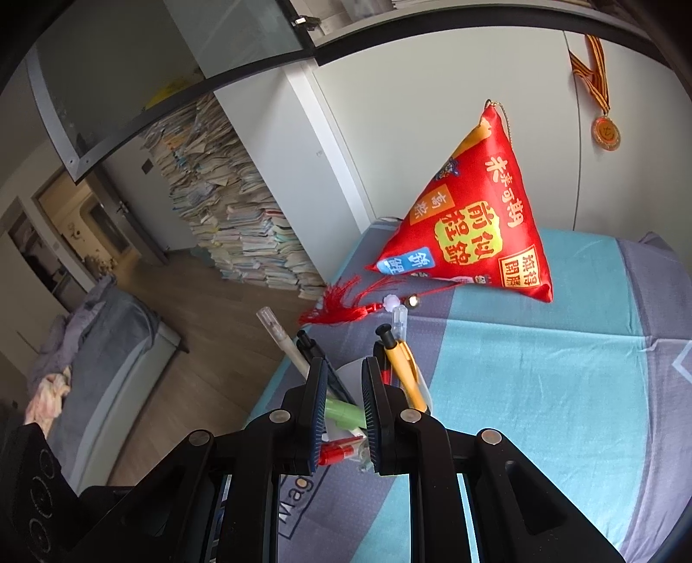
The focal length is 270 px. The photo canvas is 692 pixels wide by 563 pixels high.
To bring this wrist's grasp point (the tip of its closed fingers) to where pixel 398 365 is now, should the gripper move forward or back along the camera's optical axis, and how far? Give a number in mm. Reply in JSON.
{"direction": "forward", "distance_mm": 24}

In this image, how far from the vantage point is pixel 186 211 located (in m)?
1.204

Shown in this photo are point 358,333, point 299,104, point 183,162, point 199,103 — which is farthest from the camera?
point 183,162

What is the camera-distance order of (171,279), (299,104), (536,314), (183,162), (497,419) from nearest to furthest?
1. (497,419)
2. (536,314)
3. (299,104)
4. (183,162)
5. (171,279)

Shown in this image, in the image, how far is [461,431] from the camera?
0.651ft

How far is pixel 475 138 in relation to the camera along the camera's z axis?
201 mm

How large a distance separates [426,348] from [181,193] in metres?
1.347

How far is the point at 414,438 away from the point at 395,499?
0.171 metres

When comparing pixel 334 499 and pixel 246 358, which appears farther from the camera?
pixel 246 358

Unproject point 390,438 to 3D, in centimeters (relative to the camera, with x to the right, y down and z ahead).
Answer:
(1.4, 4.3, 7.2)

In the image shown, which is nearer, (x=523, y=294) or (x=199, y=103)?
(x=523, y=294)

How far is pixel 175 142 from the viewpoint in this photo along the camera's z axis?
86.1 cm

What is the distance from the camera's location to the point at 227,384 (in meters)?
1.040

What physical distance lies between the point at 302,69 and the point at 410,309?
537 millimetres

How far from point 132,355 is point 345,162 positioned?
1302 millimetres

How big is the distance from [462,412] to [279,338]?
0.177 m

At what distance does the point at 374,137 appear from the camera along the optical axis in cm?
51.5

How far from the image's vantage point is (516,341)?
0.226m

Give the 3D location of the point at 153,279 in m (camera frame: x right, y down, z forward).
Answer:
(-2.120, -0.188, 2.423)

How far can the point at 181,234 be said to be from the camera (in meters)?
2.215

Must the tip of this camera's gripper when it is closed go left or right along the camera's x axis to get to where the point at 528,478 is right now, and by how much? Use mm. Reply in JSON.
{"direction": "right", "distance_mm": 48}

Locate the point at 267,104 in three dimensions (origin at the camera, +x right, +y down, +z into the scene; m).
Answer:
(-0.171, -0.431, 0.470)

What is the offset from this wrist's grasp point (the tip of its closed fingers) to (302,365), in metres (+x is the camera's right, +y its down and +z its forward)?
(-0.025, 0.005, 0.024)

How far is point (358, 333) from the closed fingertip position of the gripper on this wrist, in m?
0.187

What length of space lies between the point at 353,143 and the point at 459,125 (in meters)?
0.249

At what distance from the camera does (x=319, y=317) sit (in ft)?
1.152

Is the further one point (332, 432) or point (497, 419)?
point (497, 419)
